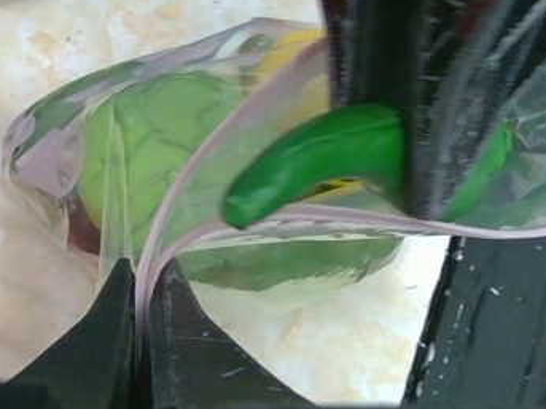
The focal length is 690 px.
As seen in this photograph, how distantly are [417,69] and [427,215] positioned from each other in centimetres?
4.3

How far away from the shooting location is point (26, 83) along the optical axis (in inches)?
16.68

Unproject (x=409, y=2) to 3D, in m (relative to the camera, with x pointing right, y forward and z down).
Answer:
(0.022, 0.118, -0.034)

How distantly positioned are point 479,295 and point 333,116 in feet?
0.950

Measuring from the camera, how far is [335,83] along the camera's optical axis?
0.139 metres

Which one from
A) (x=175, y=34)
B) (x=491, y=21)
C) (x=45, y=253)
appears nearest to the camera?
(x=491, y=21)

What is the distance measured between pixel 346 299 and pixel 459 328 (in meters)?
0.059

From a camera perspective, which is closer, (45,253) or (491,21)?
(491,21)

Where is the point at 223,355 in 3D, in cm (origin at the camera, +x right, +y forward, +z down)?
(-0.7, 9.3, 2.0)

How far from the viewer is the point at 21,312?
37.5 centimetres

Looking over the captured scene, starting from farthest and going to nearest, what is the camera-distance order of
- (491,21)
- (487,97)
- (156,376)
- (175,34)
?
(175,34), (487,97), (491,21), (156,376)

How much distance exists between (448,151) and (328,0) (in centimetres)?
3.8

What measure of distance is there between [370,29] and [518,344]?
0.982 feet

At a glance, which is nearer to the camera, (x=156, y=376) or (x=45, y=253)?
(x=156, y=376)

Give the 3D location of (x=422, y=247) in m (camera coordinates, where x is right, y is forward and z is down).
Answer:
(0.080, 0.403, 0.023)

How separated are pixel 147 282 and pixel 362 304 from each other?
10.94 inches

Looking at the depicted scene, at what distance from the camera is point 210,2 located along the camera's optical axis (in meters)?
0.450

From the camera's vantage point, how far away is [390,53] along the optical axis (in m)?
0.128

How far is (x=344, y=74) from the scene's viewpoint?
0.443 ft

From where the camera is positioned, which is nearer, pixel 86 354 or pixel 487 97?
pixel 86 354

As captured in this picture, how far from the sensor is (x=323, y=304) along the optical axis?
0.389 m

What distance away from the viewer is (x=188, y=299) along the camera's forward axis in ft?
0.386

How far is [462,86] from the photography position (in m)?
0.125
